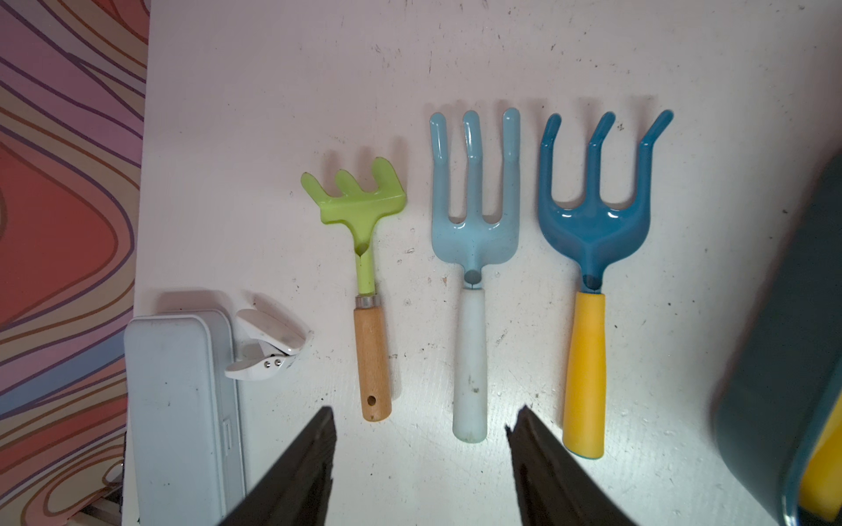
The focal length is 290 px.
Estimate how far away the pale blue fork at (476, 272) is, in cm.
19.0
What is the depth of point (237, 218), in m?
0.263
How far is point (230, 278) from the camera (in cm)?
26.6
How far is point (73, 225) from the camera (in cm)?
29.0
